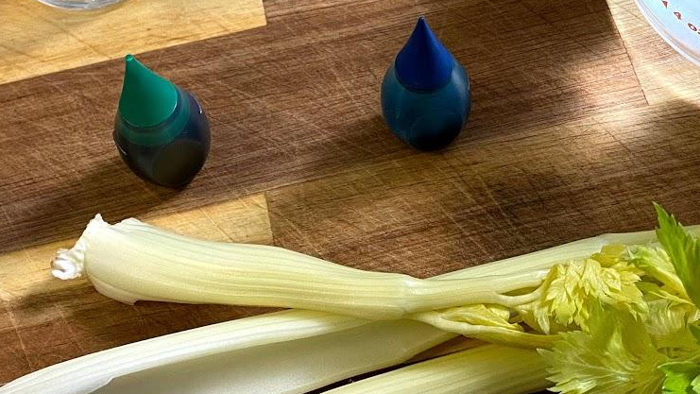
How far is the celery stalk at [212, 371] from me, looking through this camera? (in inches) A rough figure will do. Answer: 20 inches
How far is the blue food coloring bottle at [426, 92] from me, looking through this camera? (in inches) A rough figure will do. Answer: 21 inches
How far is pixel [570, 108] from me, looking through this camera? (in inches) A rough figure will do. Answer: 22 inches
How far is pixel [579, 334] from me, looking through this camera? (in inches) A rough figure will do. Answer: 19 inches
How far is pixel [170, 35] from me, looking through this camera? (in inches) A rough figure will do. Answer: 23 inches
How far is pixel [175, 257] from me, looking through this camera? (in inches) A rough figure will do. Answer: 21 inches
